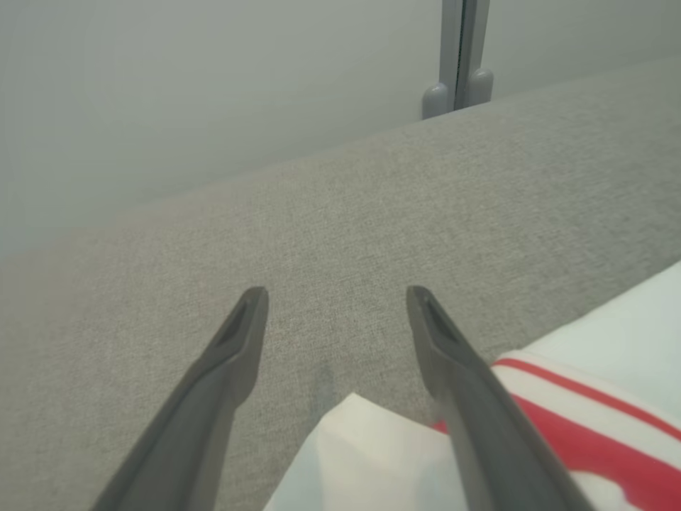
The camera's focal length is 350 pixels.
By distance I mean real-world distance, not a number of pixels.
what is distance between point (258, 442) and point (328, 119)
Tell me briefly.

Straight line: 0.488 meters.

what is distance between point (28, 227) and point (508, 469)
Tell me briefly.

Straight line: 0.734 meters.

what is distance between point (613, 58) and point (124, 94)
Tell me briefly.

Straight line: 0.745 meters.

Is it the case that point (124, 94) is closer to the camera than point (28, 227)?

Yep.

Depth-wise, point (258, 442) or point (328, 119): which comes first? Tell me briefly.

Going with point (258, 442).

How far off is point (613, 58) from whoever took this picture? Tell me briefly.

0.563 meters or so.

